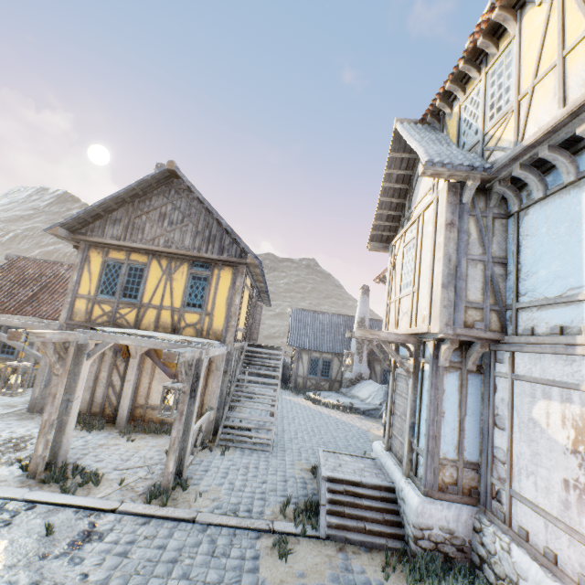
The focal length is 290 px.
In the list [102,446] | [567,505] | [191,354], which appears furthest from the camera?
[102,446]

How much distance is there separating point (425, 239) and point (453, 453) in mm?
4387

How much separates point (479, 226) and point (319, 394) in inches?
578

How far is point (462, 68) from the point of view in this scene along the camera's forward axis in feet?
20.7

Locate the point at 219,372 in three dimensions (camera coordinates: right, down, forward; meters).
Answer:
(-2.38, 2.62, 9.59)

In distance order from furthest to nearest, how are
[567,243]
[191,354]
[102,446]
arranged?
1. [102,446]
2. [191,354]
3. [567,243]

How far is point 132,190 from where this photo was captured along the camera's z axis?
396 inches

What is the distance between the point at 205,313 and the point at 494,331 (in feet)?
27.3

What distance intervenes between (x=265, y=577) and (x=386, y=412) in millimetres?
5164

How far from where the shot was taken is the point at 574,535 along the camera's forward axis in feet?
12.0

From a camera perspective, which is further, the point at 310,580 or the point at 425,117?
the point at 425,117

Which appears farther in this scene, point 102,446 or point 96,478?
point 102,446

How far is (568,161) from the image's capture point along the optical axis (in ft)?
14.2

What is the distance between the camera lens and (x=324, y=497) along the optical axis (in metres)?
5.91

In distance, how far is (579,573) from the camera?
11.6 ft

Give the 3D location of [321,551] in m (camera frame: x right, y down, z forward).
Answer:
(0.50, 4.47, 5.04)

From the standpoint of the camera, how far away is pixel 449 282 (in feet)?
18.0

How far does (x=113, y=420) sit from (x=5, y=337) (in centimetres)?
470

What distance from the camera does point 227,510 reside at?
5.82 metres

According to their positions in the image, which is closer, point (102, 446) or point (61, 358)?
point (61, 358)

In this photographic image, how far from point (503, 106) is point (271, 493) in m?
9.19

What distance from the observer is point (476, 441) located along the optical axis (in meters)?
5.54

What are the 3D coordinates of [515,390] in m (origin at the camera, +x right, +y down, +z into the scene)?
(3.72, 1.64, 4.87)
